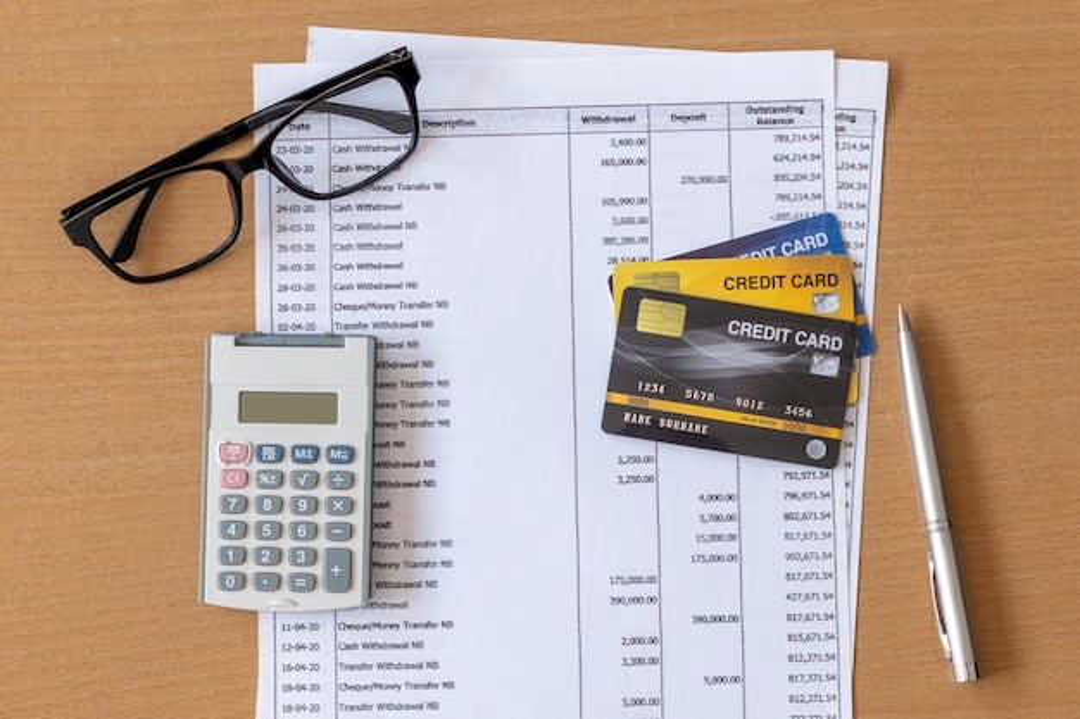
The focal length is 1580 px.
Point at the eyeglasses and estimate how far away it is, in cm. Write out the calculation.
Position in the image: (285, 152)
Opposite edges: (78, 245), (416, 83)
Span in pixels = √((416 - 78)² + (245 - 83)²) = 375 px
Physical span ≈ 13.7 cm
Depth = focal length · physical span / span in pixels = 1580 · 13.7 / 375 = 57.7 cm
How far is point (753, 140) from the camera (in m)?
0.58
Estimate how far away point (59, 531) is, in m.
0.58
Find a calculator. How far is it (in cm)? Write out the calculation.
Position in the image: (288, 471)
Opposite edges: (282, 609), (292, 337)
Span in pixels = √((292 - 282)² + (609 - 337)²) = 272 px
Physical span ≈ 9.7 cm
Depth = focal length · physical span / span in pixels = 1580 · 9.7 / 272 = 56.3 cm
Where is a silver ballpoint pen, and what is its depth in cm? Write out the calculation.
Position in the image: (935, 514)
Opposite edges: (901, 307), (963, 680)
Span in pixels = √((963 - 901)² + (680 - 307)²) = 378 px
Physical span ≈ 13.6 cm
Depth = focal length · physical span / span in pixels = 1580 · 13.6 / 378 = 56.8 cm
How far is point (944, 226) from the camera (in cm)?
58.0
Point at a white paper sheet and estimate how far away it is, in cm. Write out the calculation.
Position in the image: (851, 178)
Opposite edges: (313, 28), (872, 276)
Span in pixels = √((872 - 313)² + (276 - 28)²) = 612 px
Physical span ≈ 22.4 cm
Depth = focal length · physical span / span in pixels = 1580 · 22.4 / 612 = 57.8 cm
